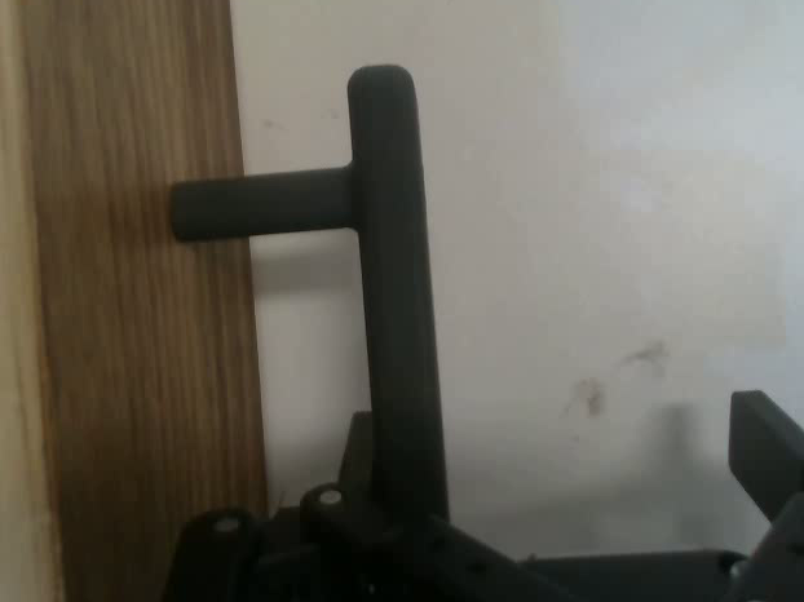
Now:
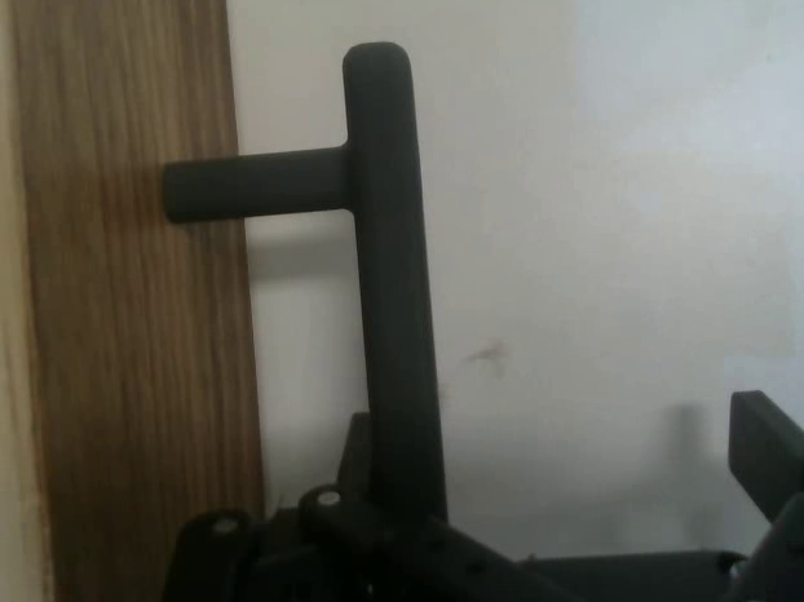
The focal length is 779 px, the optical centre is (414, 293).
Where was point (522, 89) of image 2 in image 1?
[692, 79]
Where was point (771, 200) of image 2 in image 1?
out of view
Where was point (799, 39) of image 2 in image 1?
out of view
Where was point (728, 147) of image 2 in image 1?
out of view
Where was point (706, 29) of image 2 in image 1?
out of view
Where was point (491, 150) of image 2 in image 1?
[659, 141]
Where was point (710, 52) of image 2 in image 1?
out of view
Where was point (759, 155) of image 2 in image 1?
out of view
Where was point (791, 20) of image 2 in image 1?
out of view
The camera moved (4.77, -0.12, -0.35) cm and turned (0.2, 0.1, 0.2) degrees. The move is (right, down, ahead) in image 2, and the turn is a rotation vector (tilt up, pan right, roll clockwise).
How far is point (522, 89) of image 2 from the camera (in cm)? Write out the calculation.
Match in image 1: (692, 79)
Lens distortion: small
With the camera's turn undone = (692, 79) rotated by (-0.2, -0.1, -0.2) degrees = (689, 81)
Parallax in x = 689 - 522 = 167 px
Pixels from centre = 689 - 414 = 275 px
Depth = (focal length · move right - pixels from centre · move ahead) / parallax = (779 · 4.77 - 275 · (-0.35)) / 167 = (3715.83 - (-96.25)) / 167 = 3812.08 / 167 = 22.8 cm
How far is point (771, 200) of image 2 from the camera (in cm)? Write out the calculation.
Match in image 1: out of view, so can't triangulate
Estimated depth ≈ 22.3 cm
